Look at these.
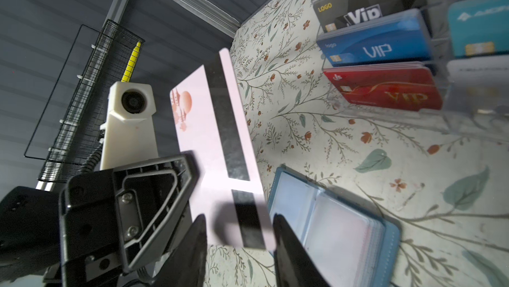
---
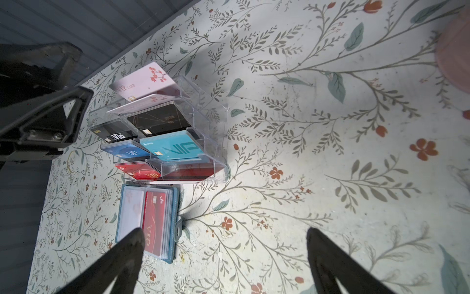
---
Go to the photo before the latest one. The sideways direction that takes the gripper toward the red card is right.
